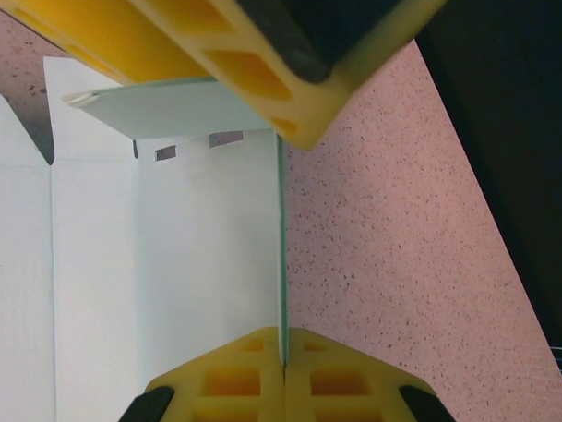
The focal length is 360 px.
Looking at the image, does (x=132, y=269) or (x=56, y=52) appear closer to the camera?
(x=132, y=269)

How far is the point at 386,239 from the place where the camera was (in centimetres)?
34.2

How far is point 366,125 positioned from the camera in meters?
0.360

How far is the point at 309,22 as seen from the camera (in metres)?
0.029

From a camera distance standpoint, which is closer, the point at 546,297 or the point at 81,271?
the point at 81,271

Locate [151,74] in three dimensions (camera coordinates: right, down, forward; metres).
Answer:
(-0.033, -0.035, 0.091)

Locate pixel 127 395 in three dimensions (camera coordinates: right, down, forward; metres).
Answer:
(-0.073, 0.088, 0.170)

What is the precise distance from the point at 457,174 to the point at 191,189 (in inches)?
14.94

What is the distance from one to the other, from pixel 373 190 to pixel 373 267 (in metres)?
0.073

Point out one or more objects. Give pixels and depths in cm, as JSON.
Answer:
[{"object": "pale light-blue thin-card paper box", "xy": [205, 254], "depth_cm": 13.9}]

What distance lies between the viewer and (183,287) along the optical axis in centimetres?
14.9

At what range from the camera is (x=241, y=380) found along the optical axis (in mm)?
72

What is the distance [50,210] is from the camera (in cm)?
16.1

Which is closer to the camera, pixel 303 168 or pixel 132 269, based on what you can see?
pixel 132 269

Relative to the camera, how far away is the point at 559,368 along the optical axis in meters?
0.476

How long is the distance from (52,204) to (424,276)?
32.5cm

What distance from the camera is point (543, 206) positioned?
43.5 cm

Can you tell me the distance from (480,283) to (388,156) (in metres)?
0.189
